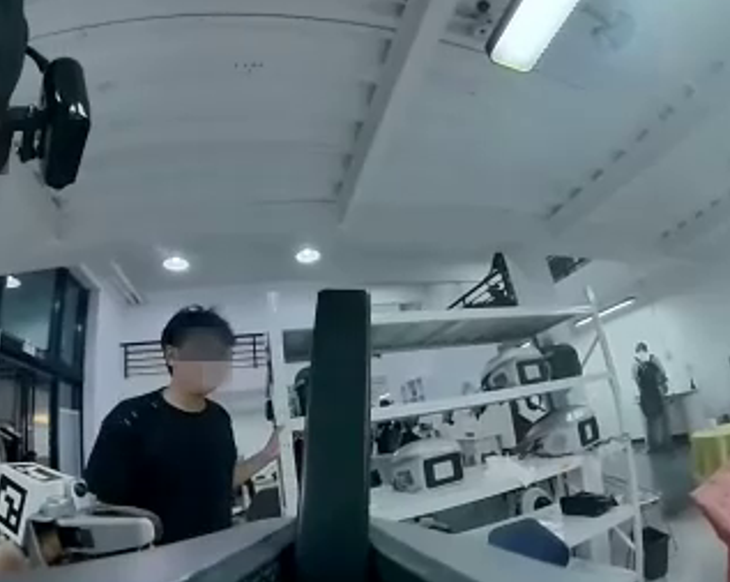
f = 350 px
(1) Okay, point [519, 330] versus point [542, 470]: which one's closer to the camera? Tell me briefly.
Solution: Looks like point [542, 470].
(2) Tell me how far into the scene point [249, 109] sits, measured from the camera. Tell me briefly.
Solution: Maybe 1.62 m.
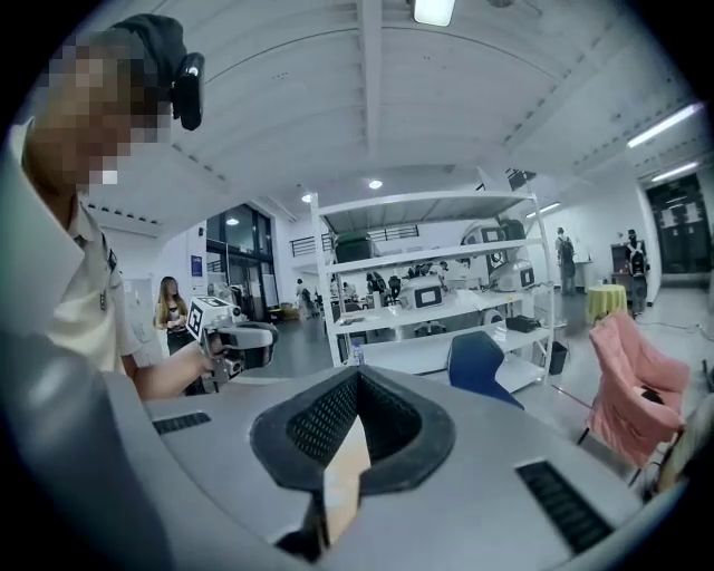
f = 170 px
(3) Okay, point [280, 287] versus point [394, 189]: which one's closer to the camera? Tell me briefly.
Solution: Looks like point [394, 189].
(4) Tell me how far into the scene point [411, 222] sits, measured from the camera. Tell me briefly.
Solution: Maybe 1.65 m.
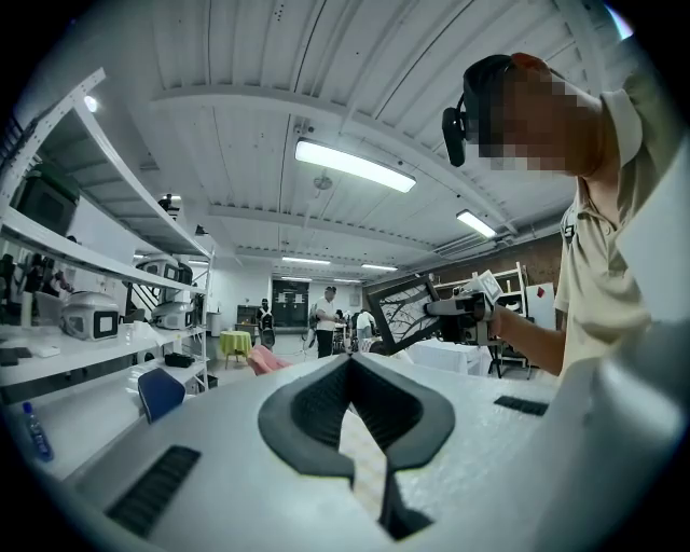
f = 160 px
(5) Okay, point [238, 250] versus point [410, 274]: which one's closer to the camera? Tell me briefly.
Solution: Looks like point [238, 250].
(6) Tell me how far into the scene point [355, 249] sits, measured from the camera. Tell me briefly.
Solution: Maybe 4.39 m.
